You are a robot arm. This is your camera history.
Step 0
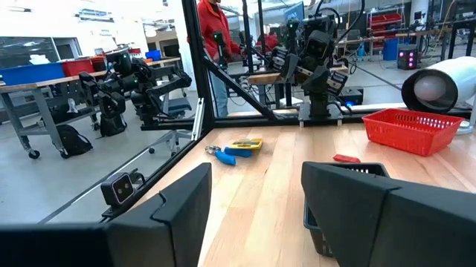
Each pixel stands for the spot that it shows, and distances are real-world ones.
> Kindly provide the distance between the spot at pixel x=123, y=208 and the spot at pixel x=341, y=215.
46.6 cm
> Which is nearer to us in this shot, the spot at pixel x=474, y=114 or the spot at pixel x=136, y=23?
the spot at pixel x=474, y=114
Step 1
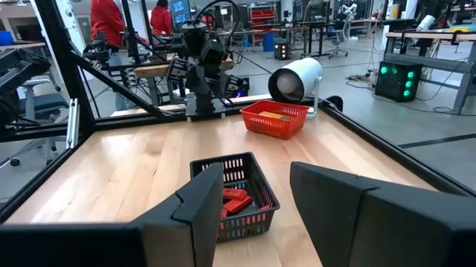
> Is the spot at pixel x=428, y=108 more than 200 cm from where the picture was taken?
yep
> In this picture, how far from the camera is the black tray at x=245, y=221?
30.9 cm
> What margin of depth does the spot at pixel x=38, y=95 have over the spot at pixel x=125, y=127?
170.1 cm
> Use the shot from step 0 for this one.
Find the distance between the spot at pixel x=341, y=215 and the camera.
7.5 cm
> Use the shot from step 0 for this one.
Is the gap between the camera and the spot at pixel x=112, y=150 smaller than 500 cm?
yep
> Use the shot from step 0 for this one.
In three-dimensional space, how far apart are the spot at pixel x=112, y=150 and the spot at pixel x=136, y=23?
275.5 cm
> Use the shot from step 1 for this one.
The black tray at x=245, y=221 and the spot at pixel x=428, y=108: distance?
358.6 cm
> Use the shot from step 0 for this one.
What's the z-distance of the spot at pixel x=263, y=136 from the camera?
70.2 cm
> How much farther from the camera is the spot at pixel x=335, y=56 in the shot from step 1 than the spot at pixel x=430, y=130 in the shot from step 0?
556.1 cm
